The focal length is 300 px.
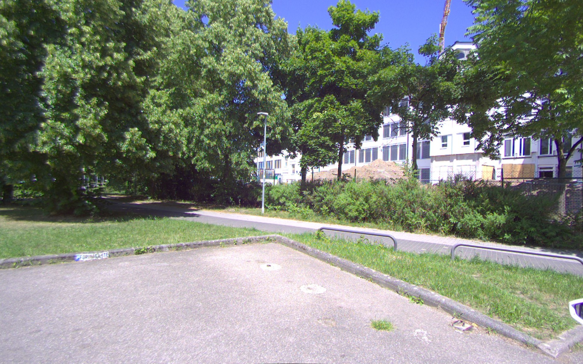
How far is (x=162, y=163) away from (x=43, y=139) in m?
4.03

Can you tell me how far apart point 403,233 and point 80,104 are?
10064 mm

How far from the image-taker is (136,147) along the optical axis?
1012 centimetres

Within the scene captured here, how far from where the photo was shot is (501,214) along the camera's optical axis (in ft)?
27.9

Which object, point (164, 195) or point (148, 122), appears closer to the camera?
point (148, 122)

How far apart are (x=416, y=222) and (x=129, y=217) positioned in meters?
9.45

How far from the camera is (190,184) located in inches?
854

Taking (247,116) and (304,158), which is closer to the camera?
(304,158)

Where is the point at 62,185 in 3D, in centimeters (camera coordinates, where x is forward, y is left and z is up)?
(1130, 875, -3)

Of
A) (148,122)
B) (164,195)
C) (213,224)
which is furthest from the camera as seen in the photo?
(164,195)

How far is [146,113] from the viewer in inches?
420

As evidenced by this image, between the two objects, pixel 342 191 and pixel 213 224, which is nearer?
pixel 213 224

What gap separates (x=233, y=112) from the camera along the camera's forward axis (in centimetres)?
1609

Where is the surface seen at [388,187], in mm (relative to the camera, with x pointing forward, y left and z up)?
(10736, -3401, -133)

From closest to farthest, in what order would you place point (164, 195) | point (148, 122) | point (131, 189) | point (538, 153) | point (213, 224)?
point (213, 224) → point (148, 122) → point (164, 195) → point (131, 189) → point (538, 153)

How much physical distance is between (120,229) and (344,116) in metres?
9.60

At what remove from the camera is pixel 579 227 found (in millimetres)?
7975

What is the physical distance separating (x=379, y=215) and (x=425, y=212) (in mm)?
1787

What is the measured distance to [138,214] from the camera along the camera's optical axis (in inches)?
416

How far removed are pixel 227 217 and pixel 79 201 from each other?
19.0 feet

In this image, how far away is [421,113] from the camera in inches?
466

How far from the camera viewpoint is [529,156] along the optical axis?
3592 cm

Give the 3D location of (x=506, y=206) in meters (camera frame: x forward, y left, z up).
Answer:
(8.74, -6.23, -0.61)
